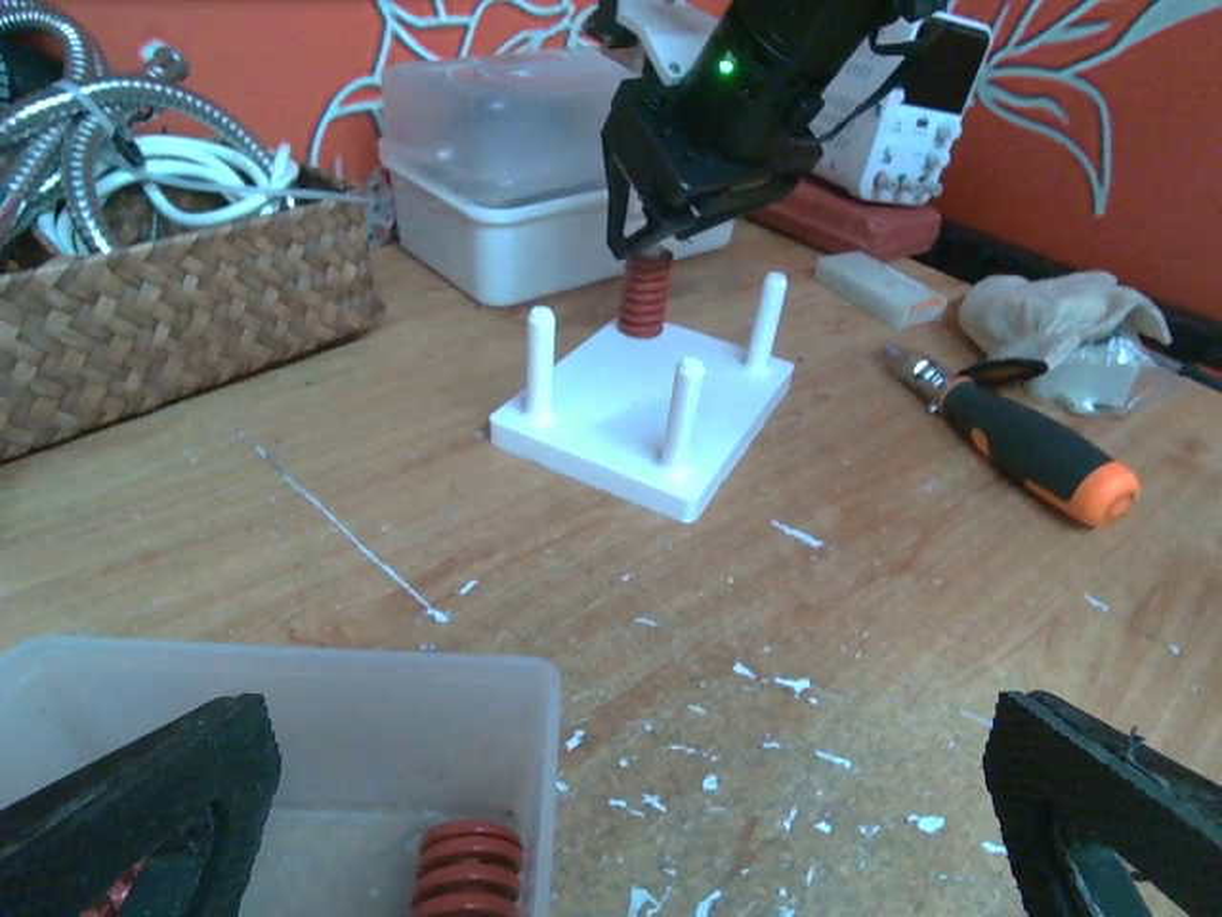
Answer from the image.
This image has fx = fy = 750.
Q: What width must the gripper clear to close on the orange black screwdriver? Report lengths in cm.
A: 3.5
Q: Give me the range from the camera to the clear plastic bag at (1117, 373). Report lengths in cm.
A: 46.9
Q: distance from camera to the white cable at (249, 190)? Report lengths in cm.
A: 39.9
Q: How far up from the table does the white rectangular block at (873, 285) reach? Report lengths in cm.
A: 1.8
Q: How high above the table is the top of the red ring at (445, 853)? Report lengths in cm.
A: 3.2
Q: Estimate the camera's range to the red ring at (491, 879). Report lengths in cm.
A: 19.4
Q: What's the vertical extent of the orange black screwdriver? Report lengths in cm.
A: 3.6
